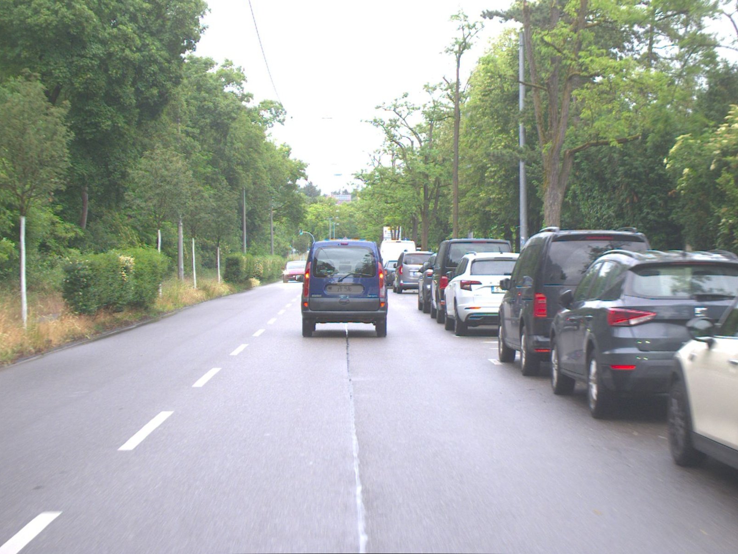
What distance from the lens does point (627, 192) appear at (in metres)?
45.4

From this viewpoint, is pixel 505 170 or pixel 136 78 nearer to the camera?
pixel 136 78

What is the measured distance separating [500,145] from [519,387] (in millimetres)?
56518

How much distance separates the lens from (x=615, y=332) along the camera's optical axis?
45.7 feet

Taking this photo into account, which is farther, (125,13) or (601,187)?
(125,13)

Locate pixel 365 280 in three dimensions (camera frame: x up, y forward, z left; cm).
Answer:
(-6, 2881, 8)

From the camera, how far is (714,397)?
10466 millimetres

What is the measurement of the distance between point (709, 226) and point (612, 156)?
29.5ft

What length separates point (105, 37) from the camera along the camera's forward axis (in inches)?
2550

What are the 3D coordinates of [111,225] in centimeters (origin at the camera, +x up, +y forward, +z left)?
(235, 7314, 1194)

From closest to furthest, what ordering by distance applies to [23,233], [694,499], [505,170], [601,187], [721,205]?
1. [694,499]
2. [721,205]
3. [601,187]
4. [23,233]
5. [505,170]

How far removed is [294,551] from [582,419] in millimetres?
7065

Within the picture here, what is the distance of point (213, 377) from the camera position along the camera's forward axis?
64.1 ft

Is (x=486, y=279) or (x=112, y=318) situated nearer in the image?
(x=486, y=279)

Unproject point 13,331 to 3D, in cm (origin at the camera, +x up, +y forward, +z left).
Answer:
(-87, 2527, 570)

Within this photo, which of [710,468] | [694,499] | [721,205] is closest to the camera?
[694,499]

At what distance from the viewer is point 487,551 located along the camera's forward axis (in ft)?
26.5

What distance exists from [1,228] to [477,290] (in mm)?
25129

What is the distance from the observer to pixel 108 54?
6415 centimetres

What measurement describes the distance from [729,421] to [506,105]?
62.4 metres

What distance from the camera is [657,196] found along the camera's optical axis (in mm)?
42460

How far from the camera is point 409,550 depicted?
806 centimetres

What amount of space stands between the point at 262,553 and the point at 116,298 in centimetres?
2640
